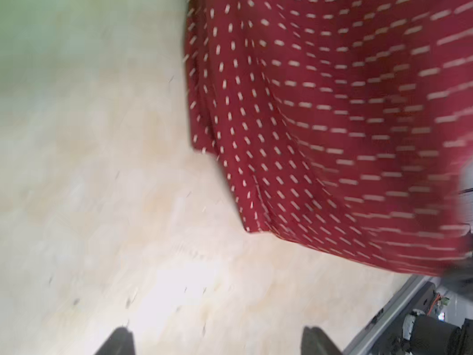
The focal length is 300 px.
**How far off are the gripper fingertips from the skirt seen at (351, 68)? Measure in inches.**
Roughly 6.0 in.

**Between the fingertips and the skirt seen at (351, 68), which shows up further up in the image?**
The skirt seen at (351, 68).

